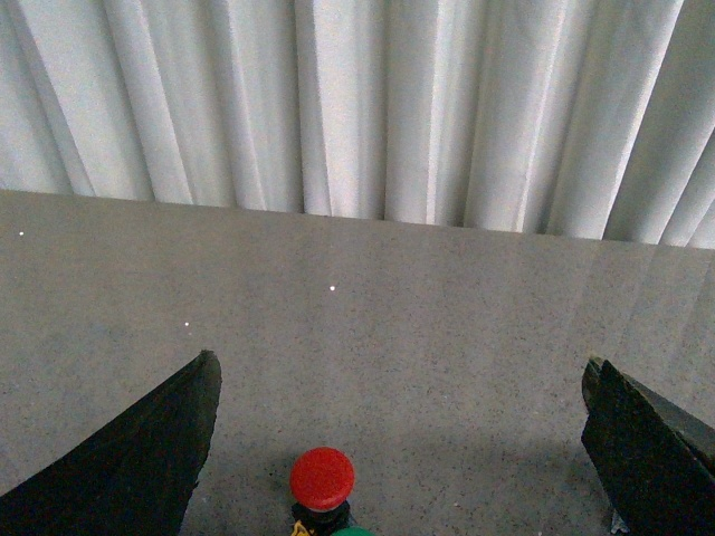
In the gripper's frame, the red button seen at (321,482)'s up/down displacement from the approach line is 0.16 meters down.
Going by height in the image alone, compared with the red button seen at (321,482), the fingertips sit higher.
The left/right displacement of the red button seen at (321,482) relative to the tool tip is 0.03 meters left.
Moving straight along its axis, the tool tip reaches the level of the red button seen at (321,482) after 0.08 meters.
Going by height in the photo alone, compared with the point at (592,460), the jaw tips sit higher.
